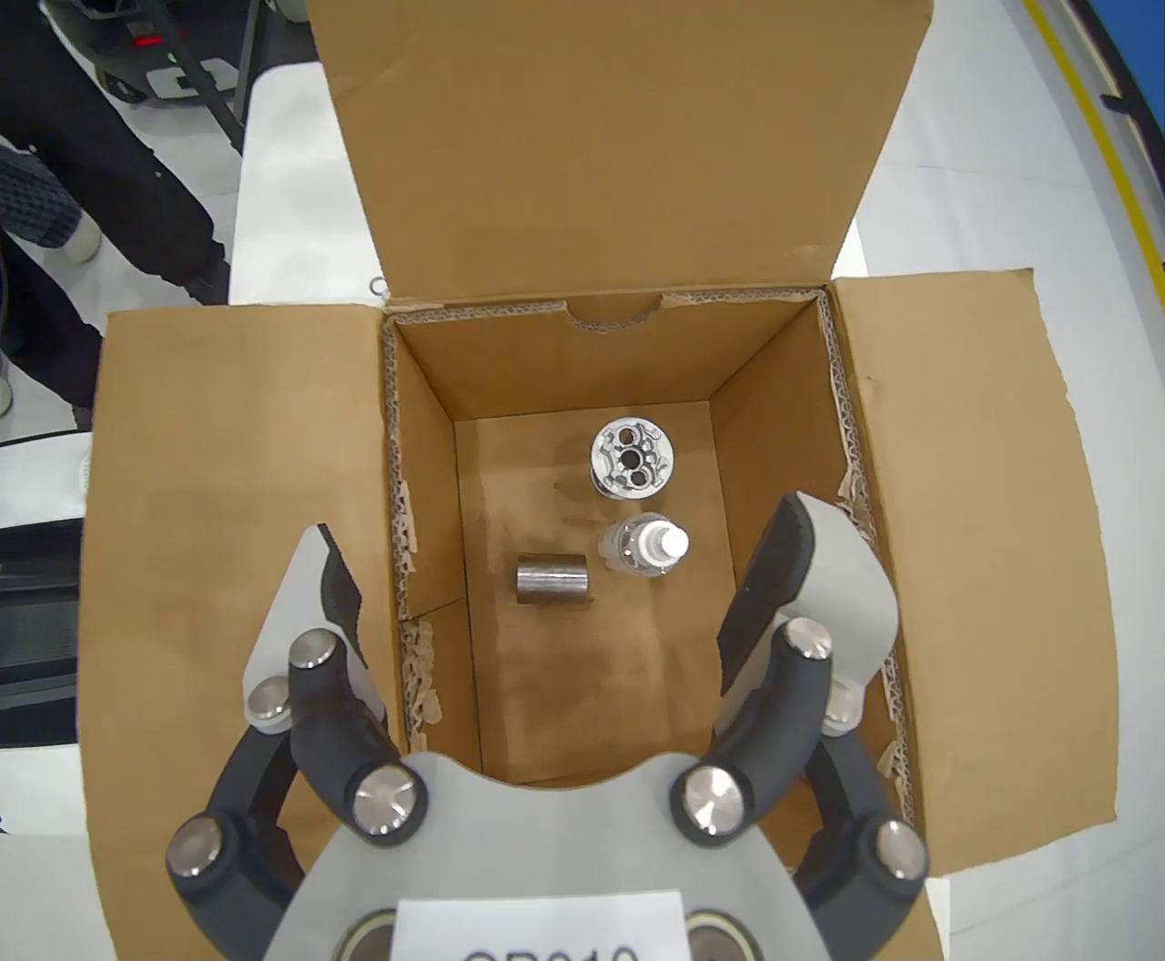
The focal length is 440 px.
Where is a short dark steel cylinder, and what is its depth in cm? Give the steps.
Position in the image: (552, 582)
Endpoints: (515, 579), (589, 579)
Apparent span = 589 − 515 = 74 px
Real span ≈ 5.2 cm
Depth = focal length × real span / apparent span = 440 × 5.2 / 74 = 30.9 cm
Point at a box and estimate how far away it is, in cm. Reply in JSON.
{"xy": [619, 136], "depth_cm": 16.0}
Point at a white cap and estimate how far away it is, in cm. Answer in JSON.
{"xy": [644, 546], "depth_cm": 23.5}
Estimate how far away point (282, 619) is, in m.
0.089
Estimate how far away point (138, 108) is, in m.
1.179
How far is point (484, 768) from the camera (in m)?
0.323
